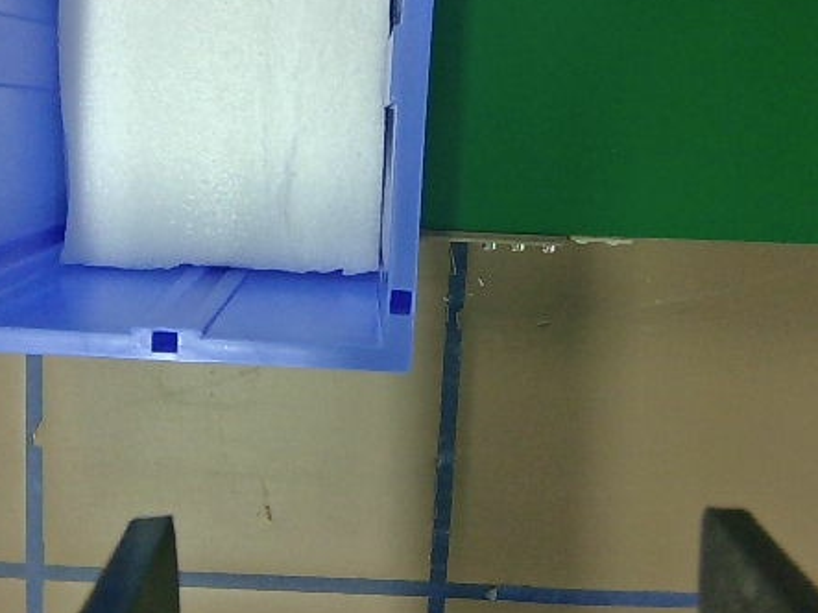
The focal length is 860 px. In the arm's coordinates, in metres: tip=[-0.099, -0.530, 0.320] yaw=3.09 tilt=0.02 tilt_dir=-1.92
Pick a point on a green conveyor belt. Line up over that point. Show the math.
Green conveyor belt: at (645, 76)
Going straight down, the gripper lands at: (396, 325)
Gap right in the image ≈ 0.121 m
Gap up in the image ≈ 0.102 m
Image right, in the arm's axes = (cos(yaw), sin(yaw)) = (cos(3.09), sin(3.09)) = (-0.999, 0.052)
Image up, in the arm's axes = (-sin(yaw), cos(yaw)) = (-0.052, -0.999)
Move = gap right × image right + gap up × image up = 0.121 × (-0.999, 0.052) + 0.102 × (-0.052, -0.999) = (-0.126, -0.096) m
New position = tip + move = (-0.099, -0.530) + (-0.126, -0.096) = (-0.225, -0.626) m
Distance to move = √((-0.126)² + (-0.096)²) = 0.158 m
Lined up to begin with (within 0.02 m)? 0.158 ≥ 0.02, so no
